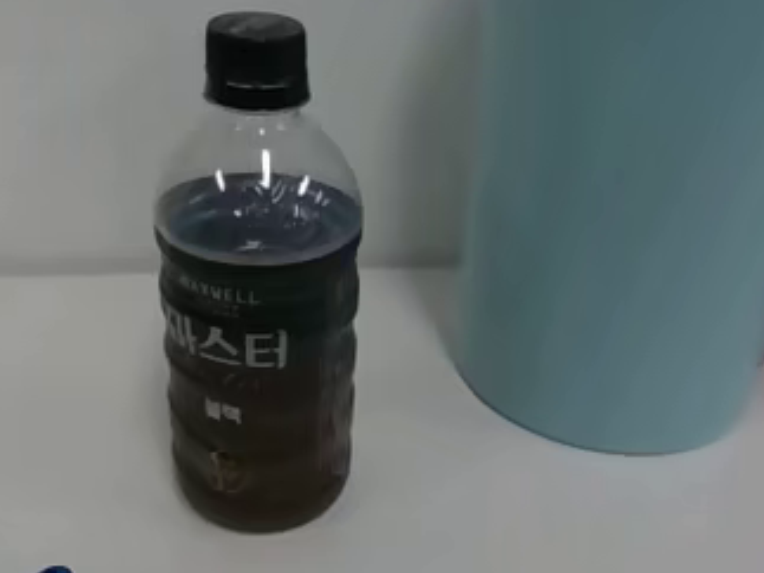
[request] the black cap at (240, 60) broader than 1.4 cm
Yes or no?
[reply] yes
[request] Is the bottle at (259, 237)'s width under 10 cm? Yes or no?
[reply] yes
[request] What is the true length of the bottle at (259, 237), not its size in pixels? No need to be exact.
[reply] 18 cm
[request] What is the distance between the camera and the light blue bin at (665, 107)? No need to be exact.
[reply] 33 cm
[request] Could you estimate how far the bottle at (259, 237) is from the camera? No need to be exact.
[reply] 28 cm
